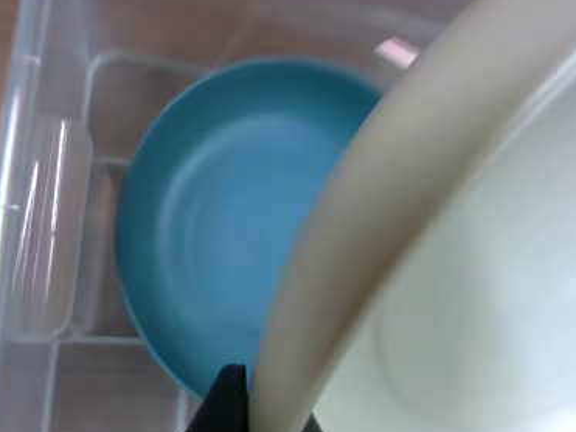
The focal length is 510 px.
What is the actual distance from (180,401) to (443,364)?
20.8cm

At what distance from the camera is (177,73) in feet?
1.064

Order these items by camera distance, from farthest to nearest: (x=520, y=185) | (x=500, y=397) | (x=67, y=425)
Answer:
(x=67, y=425) > (x=500, y=397) > (x=520, y=185)

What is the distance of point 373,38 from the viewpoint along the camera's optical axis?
0.289 metres

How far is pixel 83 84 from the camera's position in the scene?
301 millimetres

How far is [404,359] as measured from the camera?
12.5cm

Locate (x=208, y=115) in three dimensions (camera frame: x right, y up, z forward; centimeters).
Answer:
(-4.6, 5.7, 28.5)

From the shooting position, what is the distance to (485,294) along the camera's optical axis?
0.122m

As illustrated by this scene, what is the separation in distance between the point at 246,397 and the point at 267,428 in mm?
13

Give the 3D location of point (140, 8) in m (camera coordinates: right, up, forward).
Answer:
(-0.096, 0.134, 0.319)

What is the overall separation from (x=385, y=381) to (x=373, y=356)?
0.011 meters

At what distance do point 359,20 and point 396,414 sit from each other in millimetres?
211

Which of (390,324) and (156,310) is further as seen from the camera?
(156,310)

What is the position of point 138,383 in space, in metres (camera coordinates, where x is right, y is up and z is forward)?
(-0.087, -0.097, 0.288)

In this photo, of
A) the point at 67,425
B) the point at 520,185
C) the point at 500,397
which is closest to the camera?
the point at 520,185

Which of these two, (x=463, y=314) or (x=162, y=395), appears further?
(x=162, y=395)

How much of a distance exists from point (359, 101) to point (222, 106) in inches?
3.21

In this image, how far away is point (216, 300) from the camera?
29.4cm

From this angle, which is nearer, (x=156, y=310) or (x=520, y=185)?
(x=520, y=185)

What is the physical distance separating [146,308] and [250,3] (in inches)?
6.84

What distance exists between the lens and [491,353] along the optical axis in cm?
13.3

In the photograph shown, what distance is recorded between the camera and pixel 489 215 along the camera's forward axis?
11.0 cm

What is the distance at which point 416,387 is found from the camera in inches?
5.17
